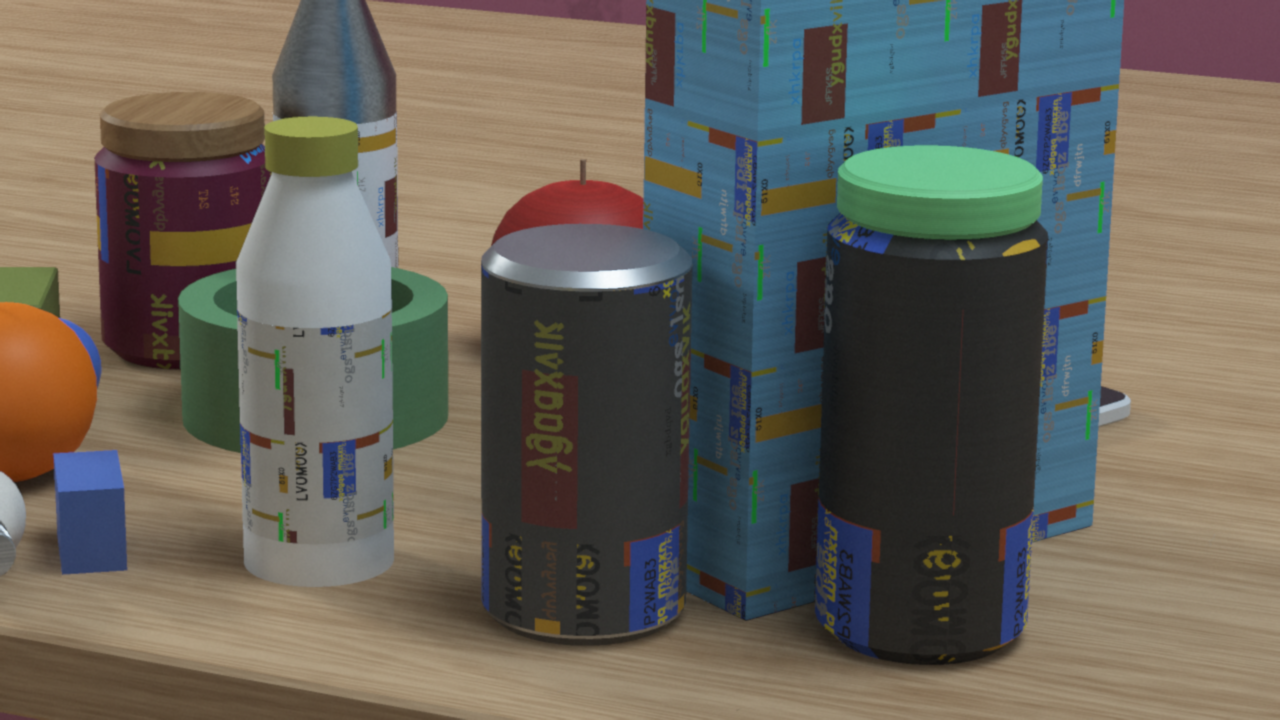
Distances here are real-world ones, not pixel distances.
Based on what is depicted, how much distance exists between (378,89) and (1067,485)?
349mm

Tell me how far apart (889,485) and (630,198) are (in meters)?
0.334

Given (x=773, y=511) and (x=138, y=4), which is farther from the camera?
(x=138, y=4)

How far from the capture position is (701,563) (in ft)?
3.281

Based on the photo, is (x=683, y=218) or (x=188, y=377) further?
(x=188, y=377)

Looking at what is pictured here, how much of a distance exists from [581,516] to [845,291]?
10.8 centimetres

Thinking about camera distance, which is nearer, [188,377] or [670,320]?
[670,320]

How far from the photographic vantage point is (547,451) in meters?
0.944

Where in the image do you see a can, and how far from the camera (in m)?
(585, 432), 0.940 m

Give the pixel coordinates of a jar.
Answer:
(930, 403)

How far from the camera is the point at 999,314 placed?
91.9 cm

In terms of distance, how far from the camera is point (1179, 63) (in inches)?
71.82

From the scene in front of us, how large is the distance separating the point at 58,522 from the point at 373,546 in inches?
4.24

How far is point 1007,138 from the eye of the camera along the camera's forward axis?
1003mm

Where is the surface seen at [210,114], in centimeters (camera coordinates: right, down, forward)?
(-17.1, -9.8, 122.5)

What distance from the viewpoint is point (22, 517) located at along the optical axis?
101.5 cm

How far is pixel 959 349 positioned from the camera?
3.012 ft

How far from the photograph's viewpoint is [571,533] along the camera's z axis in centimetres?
95.0

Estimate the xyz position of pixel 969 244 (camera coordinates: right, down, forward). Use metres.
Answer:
(0.098, -0.034, 0.913)
